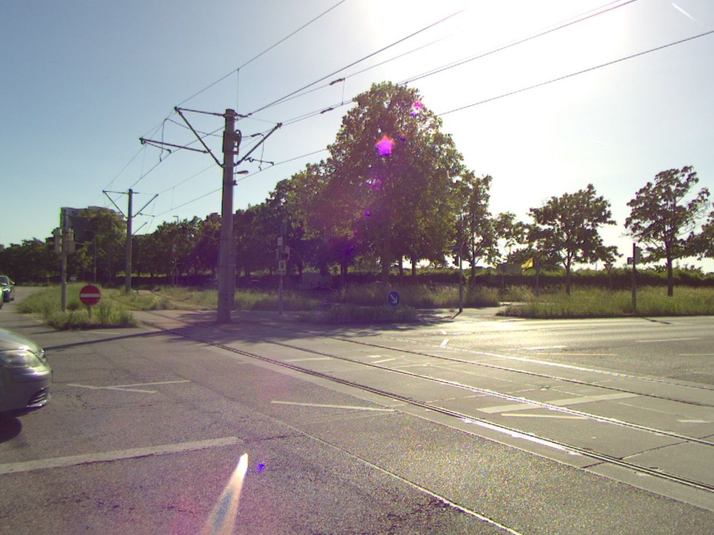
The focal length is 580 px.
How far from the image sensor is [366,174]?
33502 mm

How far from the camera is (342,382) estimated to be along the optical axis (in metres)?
8.19

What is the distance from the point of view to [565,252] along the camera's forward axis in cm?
4946

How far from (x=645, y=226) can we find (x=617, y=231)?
279 cm

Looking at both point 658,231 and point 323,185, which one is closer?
point 323,185

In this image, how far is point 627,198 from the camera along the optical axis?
172ft

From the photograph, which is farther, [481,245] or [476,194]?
[481,245]

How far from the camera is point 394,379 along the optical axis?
843 centimetres

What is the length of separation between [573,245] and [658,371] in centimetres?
4230

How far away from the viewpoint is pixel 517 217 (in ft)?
164

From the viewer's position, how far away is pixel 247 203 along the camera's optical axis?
6789 cm

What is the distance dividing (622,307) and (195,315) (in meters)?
20.8

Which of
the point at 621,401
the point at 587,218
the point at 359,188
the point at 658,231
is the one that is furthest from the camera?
the point at 658,231

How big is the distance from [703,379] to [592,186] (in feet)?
135

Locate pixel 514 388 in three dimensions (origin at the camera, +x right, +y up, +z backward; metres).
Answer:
(2.20, -1.64, -8.18)

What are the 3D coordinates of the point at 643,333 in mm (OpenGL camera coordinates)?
(8474, -1888, -17439)

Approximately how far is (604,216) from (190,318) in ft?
126

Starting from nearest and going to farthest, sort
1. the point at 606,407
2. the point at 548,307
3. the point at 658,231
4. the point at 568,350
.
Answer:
the point at 606,407 → the point at 568,350 → the point at 548,307 → the point at 658,231

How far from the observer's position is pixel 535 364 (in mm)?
10713

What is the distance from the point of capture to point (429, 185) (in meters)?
35.5

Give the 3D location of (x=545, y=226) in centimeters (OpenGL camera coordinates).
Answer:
(1527, 317, -4769)

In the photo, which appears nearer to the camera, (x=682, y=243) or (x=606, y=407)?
(x=606, y=407)

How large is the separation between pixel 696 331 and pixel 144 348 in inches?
657
